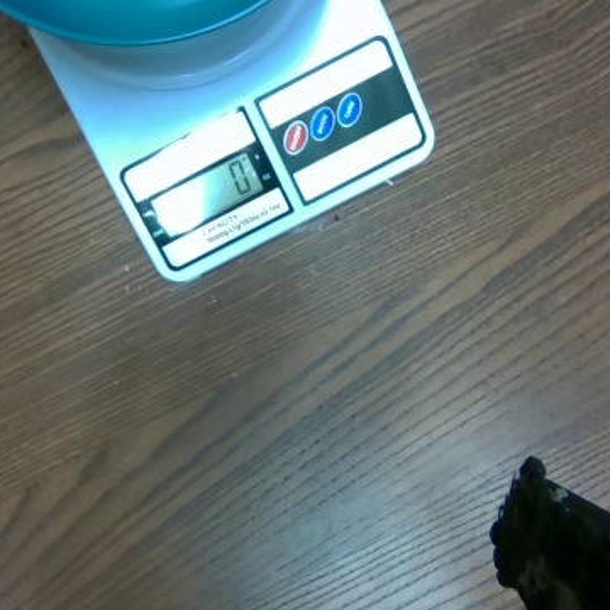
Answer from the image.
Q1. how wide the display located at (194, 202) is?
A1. 0.8 inches.

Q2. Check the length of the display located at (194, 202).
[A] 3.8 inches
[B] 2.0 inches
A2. [B]

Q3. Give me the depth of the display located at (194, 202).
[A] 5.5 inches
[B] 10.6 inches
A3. [B]

